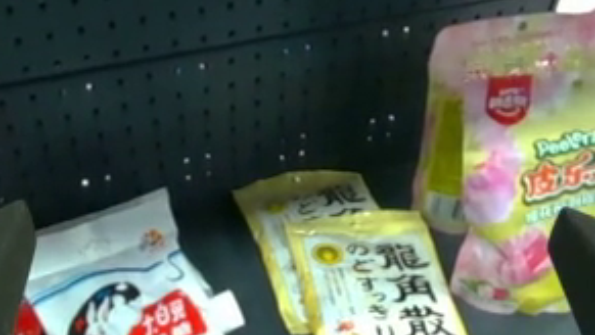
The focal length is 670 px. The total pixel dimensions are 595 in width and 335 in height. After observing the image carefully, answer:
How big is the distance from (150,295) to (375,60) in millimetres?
312

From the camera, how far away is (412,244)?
0.618 meters

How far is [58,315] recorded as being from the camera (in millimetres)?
500

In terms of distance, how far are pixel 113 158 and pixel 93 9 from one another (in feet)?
0.452

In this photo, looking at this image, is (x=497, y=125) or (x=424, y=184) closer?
(x=497, y=125)

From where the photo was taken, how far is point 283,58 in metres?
0.628

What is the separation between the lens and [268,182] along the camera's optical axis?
2.249 feet

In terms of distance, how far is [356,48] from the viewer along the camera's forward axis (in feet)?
2.135

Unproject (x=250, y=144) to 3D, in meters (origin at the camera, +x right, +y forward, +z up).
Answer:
(-0.047, 0.663, 0.021)

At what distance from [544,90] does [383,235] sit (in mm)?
185

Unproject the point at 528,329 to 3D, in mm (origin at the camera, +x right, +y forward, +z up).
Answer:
(196, 574, -140)

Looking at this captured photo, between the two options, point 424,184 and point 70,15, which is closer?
point 70,15

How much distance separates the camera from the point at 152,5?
21.89 inches

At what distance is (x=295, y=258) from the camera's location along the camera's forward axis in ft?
1.936

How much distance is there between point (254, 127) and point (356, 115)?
0.108m

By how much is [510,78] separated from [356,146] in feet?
0.718

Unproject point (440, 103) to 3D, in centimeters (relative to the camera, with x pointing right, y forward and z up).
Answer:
(11.6, 57.4, 5.1)

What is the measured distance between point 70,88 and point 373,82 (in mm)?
288

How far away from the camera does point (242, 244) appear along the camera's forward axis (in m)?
0.634

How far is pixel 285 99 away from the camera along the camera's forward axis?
652 millimetres
